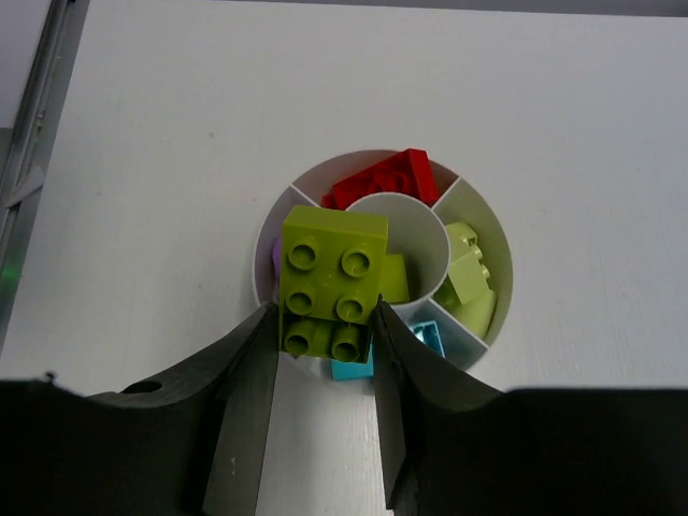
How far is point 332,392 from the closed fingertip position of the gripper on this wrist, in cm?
17.4

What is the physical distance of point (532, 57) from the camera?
0.407 metres

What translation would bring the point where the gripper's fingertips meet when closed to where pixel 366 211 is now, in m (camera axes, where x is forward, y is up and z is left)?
(0.078, 0.045, -0.018)

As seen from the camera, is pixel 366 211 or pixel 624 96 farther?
pixel 624 96

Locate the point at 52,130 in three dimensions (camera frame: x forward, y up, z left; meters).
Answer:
(0.363, 0.117, 0.255)

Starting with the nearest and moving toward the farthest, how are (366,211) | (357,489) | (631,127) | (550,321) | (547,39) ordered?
(366,211)
(357,489)
(550,321)
(631,127)
(547,39)

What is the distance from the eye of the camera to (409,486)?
0.070 meters

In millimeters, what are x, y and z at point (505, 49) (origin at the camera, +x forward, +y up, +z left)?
(408, 210, -158)

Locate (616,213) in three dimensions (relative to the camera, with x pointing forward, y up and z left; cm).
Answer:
(35.9, 4.4, -23.4)

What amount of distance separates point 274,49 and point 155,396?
0.400 metres

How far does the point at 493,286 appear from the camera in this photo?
252 mm

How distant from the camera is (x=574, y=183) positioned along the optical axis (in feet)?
1.201

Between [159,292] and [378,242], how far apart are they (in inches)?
9.93

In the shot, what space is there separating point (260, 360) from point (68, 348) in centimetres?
27.2

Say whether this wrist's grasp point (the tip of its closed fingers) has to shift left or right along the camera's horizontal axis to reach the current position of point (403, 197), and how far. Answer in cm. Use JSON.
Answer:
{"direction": "right", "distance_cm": 3.8}

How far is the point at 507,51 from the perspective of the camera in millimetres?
408

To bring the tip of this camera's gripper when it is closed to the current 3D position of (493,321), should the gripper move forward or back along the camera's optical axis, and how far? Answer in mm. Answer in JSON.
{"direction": "forward", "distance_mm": 91}

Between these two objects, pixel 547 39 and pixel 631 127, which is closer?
pixel 631 127

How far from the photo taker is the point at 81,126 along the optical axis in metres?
0.365

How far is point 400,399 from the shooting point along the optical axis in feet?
0.252

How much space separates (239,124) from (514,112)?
0.824 ft

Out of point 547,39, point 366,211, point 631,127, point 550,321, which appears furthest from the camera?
point 547,39

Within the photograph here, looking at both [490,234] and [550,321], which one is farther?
[550,321]

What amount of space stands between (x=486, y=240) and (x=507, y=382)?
120mm

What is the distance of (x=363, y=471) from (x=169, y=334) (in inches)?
6.79

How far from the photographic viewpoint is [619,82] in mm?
402

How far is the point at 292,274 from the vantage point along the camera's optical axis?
0.130 meters
